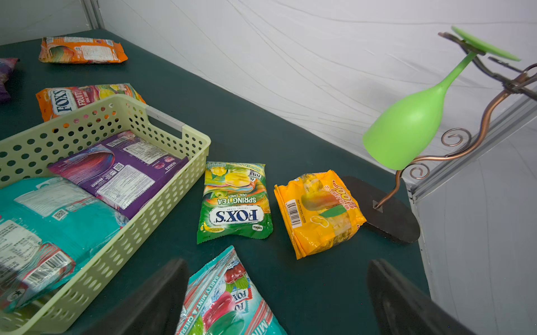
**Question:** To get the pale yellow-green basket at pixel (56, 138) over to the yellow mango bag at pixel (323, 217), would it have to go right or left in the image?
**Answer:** right

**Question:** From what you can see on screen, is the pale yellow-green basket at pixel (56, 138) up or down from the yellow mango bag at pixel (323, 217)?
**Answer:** up

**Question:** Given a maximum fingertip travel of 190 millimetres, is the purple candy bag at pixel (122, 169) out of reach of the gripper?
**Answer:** Yes

